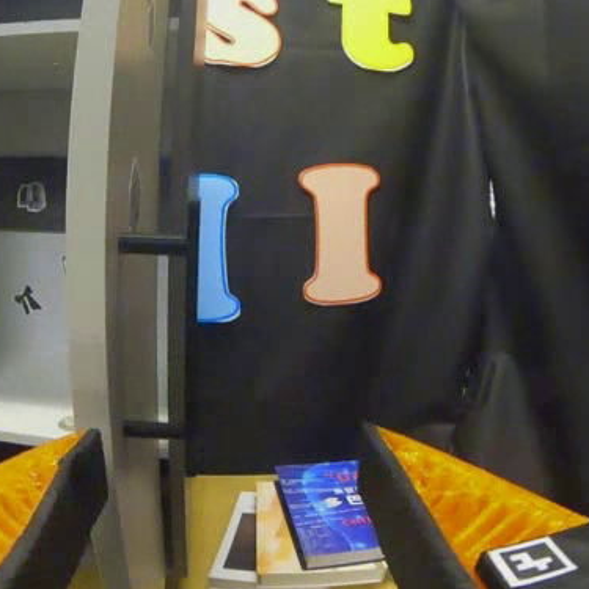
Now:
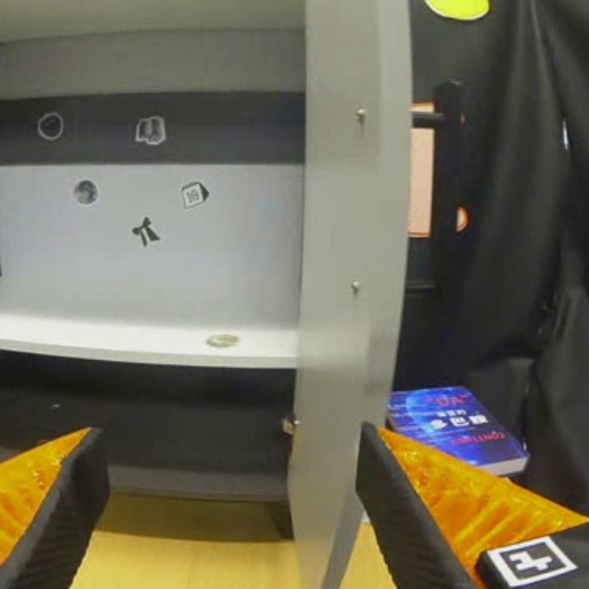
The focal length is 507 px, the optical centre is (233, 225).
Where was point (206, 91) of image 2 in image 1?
hidden
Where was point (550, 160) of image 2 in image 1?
[475, 220]
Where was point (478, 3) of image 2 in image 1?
[402, 53]
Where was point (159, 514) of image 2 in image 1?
hidden
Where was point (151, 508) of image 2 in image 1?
hidden
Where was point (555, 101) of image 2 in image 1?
[481, 157]
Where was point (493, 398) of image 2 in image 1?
hidden
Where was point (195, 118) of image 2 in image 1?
hidden
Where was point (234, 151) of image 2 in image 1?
hidden
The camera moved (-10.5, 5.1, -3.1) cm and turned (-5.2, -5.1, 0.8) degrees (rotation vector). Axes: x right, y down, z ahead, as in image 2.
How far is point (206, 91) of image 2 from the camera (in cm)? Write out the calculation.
Same point in image 1: hidden, so can't triangulate
Depth by eye ≈ 69.8 cm
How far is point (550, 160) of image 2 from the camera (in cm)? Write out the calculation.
Same point in image 1: (475, 220)
Lens distortion: too large to triangulate
Depth by eye ≈ 90.5 cm
